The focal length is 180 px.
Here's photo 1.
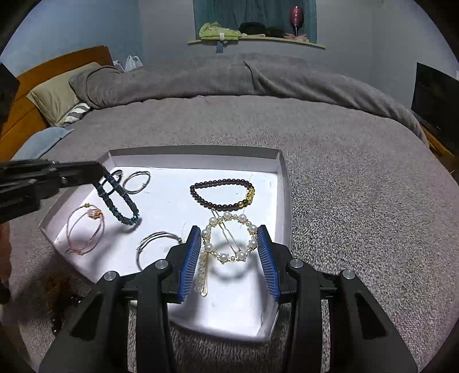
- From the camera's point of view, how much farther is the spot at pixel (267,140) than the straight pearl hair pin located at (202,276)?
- roughly 165 mm
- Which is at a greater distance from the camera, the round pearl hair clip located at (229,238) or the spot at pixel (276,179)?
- the spot at pixel (276,179)
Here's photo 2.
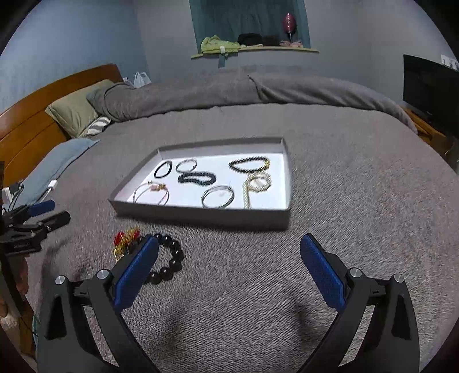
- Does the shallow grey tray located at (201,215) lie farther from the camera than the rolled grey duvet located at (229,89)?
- no
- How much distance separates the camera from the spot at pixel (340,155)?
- roughly 307 mm
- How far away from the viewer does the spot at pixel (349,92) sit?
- roughly 541 mm
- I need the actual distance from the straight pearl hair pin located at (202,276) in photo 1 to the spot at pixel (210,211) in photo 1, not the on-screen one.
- roughly 70 mm
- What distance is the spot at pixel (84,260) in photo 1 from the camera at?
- roughly 140 mm
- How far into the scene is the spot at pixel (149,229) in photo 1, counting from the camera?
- roughly 172 mm
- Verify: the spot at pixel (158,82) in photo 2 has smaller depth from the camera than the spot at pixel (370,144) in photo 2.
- no
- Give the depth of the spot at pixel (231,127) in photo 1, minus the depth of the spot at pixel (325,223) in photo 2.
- 153 mm
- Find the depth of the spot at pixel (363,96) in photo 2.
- roughly 519 mm
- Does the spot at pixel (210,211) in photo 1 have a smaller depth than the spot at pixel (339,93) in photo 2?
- yes
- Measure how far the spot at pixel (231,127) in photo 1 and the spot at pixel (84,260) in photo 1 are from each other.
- roughly 339 mm
